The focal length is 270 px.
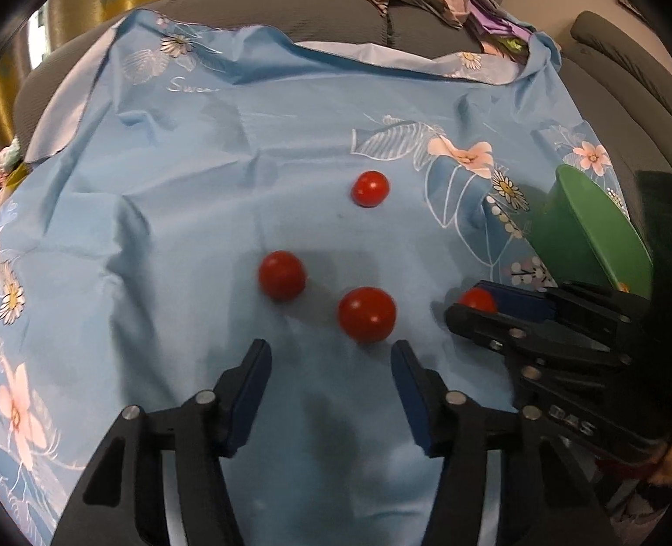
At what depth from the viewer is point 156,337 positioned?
0.424 ft

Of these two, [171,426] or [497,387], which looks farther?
[497,387]

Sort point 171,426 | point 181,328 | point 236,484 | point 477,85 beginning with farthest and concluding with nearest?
point 477,85 > point 181,328 > point 236,484 > point 171,426

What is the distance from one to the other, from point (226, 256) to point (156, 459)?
0.133 m

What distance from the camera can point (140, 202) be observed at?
154 millimetres

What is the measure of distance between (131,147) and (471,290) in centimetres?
35.4

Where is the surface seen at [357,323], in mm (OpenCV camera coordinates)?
(11, 26, 135)

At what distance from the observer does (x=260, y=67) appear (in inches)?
12.63

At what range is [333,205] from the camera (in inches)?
7.99

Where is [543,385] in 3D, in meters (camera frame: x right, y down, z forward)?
(0.076, 0.041, 0.070)

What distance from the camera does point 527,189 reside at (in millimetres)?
278

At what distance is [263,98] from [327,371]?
13.36 inches

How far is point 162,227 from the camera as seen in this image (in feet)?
0.550

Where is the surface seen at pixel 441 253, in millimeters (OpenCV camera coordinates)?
(81, -15, 194)

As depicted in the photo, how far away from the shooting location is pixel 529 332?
4.01 inches

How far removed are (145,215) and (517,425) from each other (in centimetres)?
24.2

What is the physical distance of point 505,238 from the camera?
177mm

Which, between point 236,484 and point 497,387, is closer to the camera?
point 236,484

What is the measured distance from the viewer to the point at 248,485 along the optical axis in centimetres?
9.7

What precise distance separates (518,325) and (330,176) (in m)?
0.175

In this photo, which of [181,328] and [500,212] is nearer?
[181,328]

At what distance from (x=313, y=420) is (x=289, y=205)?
149mm

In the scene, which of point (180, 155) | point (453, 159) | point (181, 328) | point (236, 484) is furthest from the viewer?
point (453, 159)
